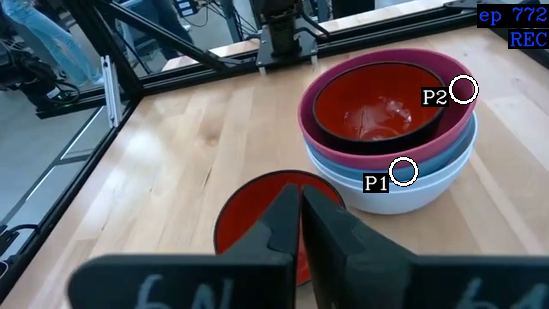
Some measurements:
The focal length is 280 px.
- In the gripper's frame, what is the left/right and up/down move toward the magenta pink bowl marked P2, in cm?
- Right: 14.8 cm; up: 2.4 cm
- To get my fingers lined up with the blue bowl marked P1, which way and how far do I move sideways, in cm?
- Right: 8.9 cm
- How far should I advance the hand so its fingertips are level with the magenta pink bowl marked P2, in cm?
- 13.8 cm
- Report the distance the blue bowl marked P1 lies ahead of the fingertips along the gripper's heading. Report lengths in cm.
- 9.8 cm
